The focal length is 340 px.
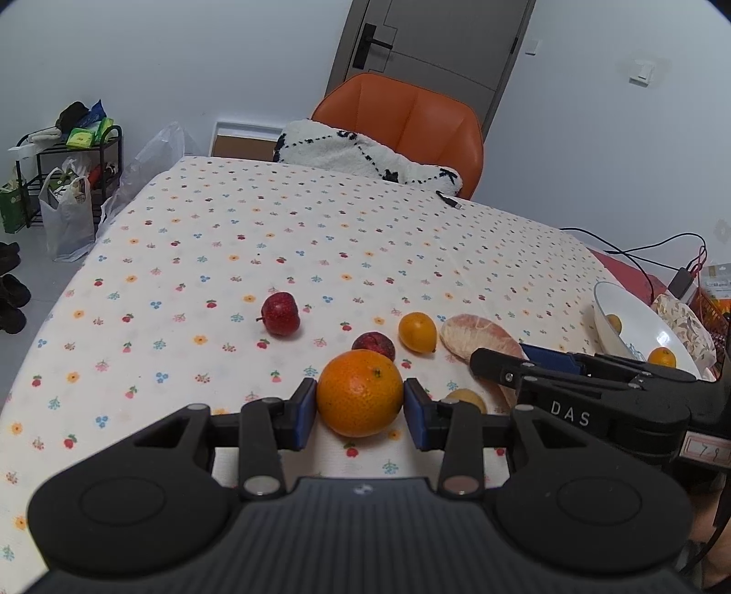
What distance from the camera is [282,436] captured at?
0.102m

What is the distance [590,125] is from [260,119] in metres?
1.454

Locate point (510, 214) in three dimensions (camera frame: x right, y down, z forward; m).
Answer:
(0.264, -0.162, 0.554)

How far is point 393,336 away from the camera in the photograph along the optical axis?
0.231 meters

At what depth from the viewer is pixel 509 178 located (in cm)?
146.1

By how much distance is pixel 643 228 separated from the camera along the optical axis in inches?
31.44

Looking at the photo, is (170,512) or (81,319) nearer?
(170,512)

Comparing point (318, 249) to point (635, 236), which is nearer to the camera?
point (318, 249)

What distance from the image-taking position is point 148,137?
1.295m

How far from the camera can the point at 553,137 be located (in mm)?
1166

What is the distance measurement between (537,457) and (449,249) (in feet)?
1.042

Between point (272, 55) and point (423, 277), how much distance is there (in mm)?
1506

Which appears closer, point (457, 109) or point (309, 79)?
point (457, 109)

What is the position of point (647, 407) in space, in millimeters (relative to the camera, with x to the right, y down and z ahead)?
(122, 44, 103)

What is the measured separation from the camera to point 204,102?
127.2 cm

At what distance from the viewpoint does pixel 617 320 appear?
298 mm

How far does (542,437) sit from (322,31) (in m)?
1.693
